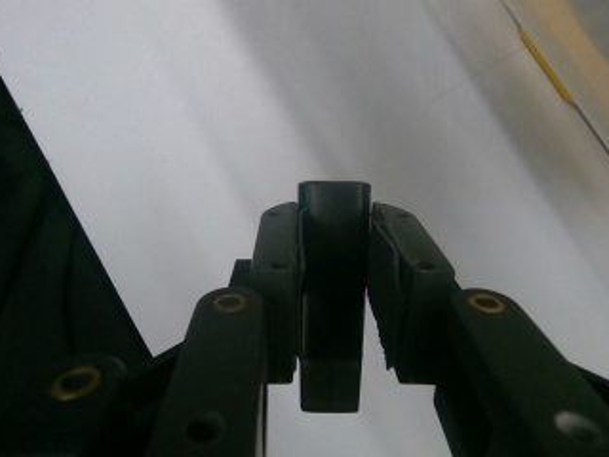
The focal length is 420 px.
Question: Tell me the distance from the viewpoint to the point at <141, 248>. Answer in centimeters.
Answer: about 24.1 cm

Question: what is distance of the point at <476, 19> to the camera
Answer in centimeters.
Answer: about 25.0 cm

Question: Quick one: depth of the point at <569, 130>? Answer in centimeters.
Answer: about 24.3 cm

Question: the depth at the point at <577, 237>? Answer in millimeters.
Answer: about 239 mm

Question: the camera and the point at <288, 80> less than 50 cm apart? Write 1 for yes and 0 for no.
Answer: 1

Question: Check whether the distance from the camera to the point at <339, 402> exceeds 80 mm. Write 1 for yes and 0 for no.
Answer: 1

